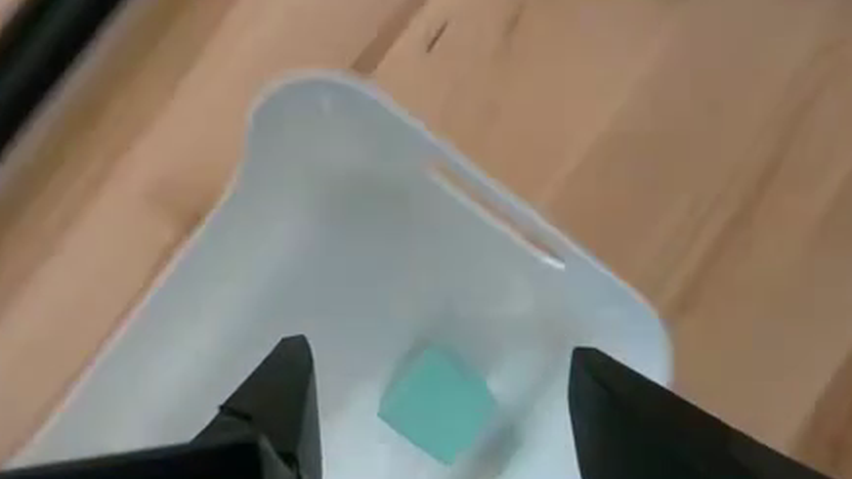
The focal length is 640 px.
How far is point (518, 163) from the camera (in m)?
0.251
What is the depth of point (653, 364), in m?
0.246
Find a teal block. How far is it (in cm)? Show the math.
Location: (438, 399)
Opposite edges: (395, 370), (479, 433)
Apparent size = sqrt((479 - 395)**2 + (433 - 370)**2) = 105 px
Physical size ~ 4.0 cm
Depth = focal length * physical size / apparent size = 640 * 4.0 / 105 = 24.4 cm
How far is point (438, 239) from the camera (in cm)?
24.8
